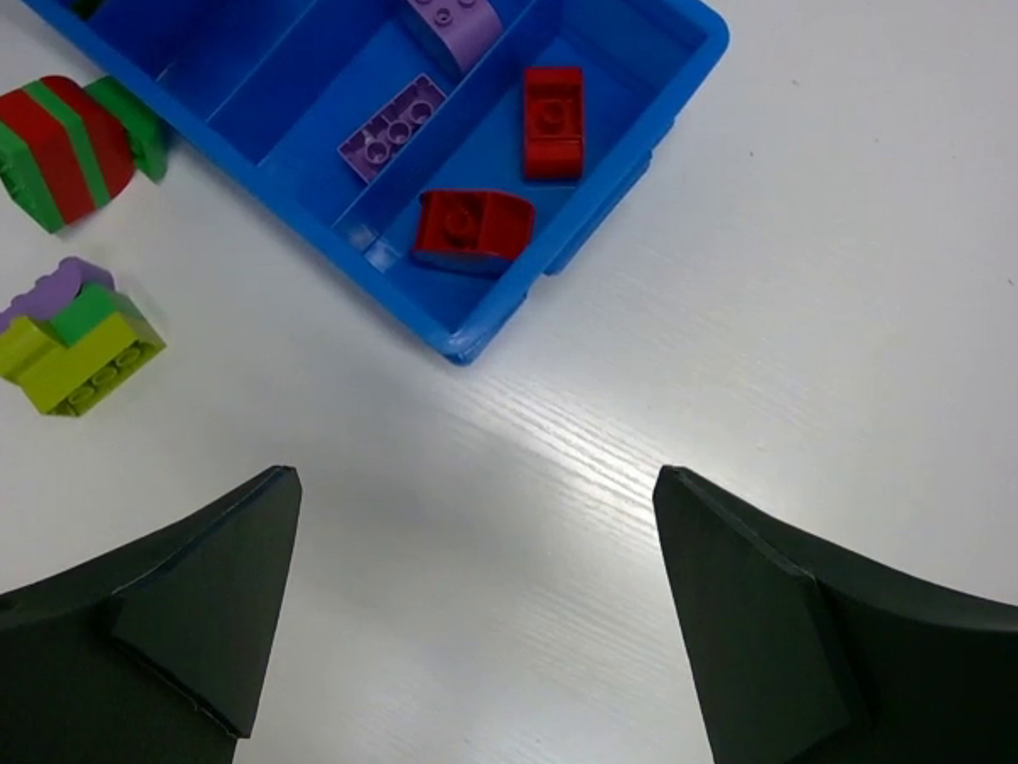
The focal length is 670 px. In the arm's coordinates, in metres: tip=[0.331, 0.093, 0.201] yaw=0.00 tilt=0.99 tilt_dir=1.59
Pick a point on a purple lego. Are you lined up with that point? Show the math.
Purple lego: at (383, 136)
Where the gripper would land if it went straight down: (492, 476)
Offset right in the picture ≈ -0.057 m
Offset up in the picture ≈ 0.185 m
Picture right, in the arm's axes = (cos(yaw), sin(yaw)) = (cos(0.00), sin(0.00)) = (1.000, 0.000)
Picture up, in the arm's axes = (-sin(yaw), cos(yaw)) = (0.000, 1.000)
Move = offset right × picture right + offset up × picture up = -0.057 × (1.000, 0.000) + 0.185 × (0.000, 1.000) = (-0.057, 0.185) m
Target = tip + move = (0.331, 0.093) + (-0.057, 0.185) = (0.274, 0.278) m
Length of the move = √((-0.057)² + 0.185²) = 0.194 m
Lined up (within 0.02 m)? 0.194 ≥ 0.02, so no
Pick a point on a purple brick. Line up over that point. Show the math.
Purple brick: at (56, 290)
Where the gripper would land if it went straight down: (492, 476)
Offset right in the picture ≈ -0.227 m
Offset up in the picture ≈ 0.099 m
Picture right, in the arm's axes = (cos(yaw), sin(yaw)) = (cos(0.00), sin(0.00)) = (1.000, 0.000)
Picture up, in the arm's axes = (-sin(yaw), cos(yaw)) = (0.000, 1.000)
Move = offset right × picture right + offset up × picture up = -0.227 × (1.000, 0.000) + 0.099 × (0.000, 1.000) = (-0.227, 0.099) m
Target = tip + move = (0.331, 0.093) + (-0.227, 0.099) = (0.104, 0.192) m
Length of the move = √((-0.227)² + 0.099²) = 0.248 m
Lined up already (within 0.02 m)? 0.248 ≥ 0.02, so no
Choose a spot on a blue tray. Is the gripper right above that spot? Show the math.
Blue tray: at (266, 70)
Where the gripper would land if it went straight down: (492, 476)
Offset right in the picture ≈ -0.110 m
Offset up in the picture ≈ 0.203 m
Picture right, in the arm's axes = (cos(yaw), sin(yaw)) = (cos(0.00), sin(0.00)) = (1.000, 0.000)
Picture up, in the arm's axes = (-sin(yaw), cos(yaw)) = (0.000, 1.000)
Move = offset right × picture right + offset up × picture up = -0.110 × (1.000, 0.000) + 0.203 × (0.000, 1.000) = (-0.110, 0.203) m
Target = tip + move = (0.331, 0.093) + (-0.110, 0.203) = (0.221, 0.296) m
Length of the move = √((-0.110)² + 0.203²) = 0.231 m
Lined up (within 0.02 m)? 0.231 ≥ 0.02, so no
